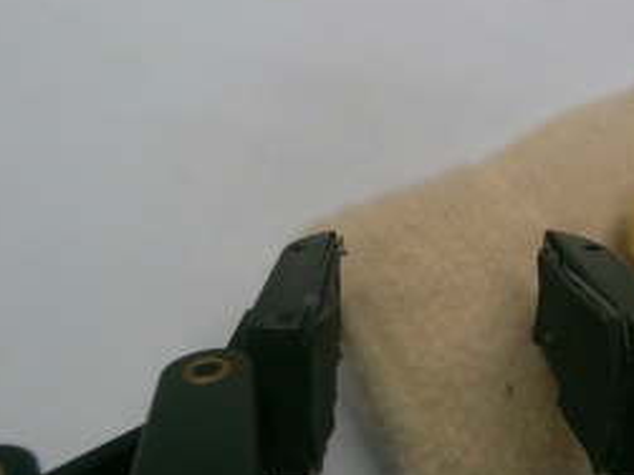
Prompt: Answer this for the image: the spot at pixel column 372, row 276 closer to the camera than the spot at pixel column 579, row 69? Answer yes or no.
Response: yes

Prompt: Find which of the spot at pixel column 248, row 180 and the spot at pixel column 1, row 8 lies farther from the camera.
Response: the spot at pixel column 1, row 8

Prompt: Give me the depth of the spot at pixel column 89, row 89. Report lengths in inches.
Response: ~6.9 in

Prompt: Depth to the spot at pixel column 39, row 69, please. Report lengths in inches.
Response: ~7.2 in

Prompt: Measure the spot at pixel column 1, row 8 to the spot at pixel column 579, row 69, straight line. Report lengths in inches.
Response: ~7.6 in

Prompt: Depth to the spot at pixel column 205, row 324, please. Report lengths in inches.
Response: ~5.2 in

